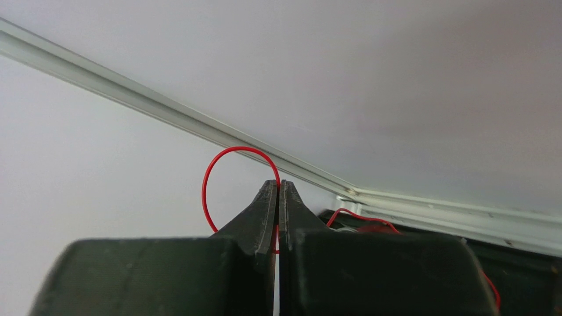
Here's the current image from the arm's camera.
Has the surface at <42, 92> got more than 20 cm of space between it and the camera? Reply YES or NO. YES
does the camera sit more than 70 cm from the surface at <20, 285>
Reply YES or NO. NO
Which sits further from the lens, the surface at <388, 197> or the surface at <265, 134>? Looks like the surface at <388, 197>.
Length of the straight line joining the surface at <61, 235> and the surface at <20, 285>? I'd say 6 cm.
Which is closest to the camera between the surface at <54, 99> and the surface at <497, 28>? The surface at <497, 28> is the nearer one.
